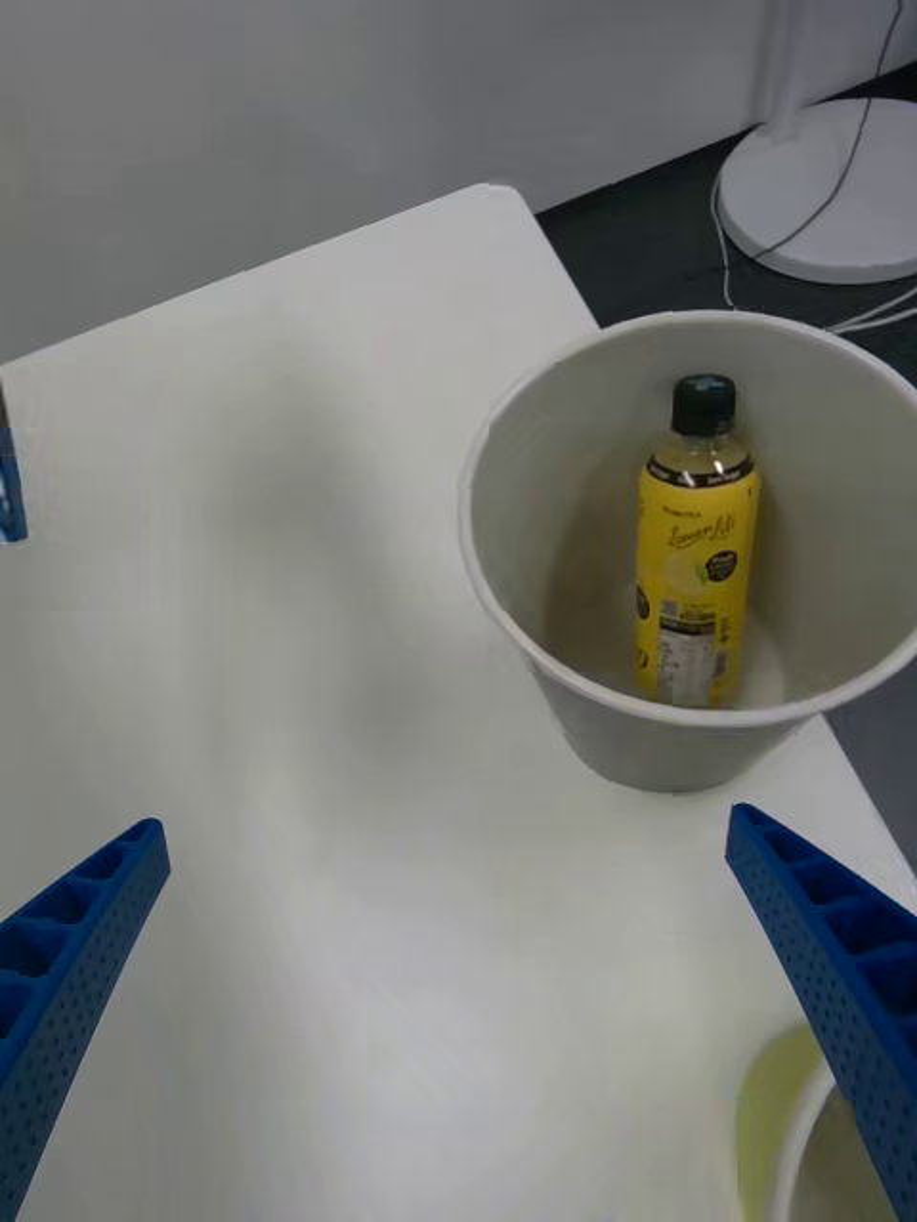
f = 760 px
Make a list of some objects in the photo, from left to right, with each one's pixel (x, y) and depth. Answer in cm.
yellow bottle: [700, 489], 38.6 cm
white lamp base: [768, 186], 172.3 cm
white bucket: [831, 428], 36.9 cm

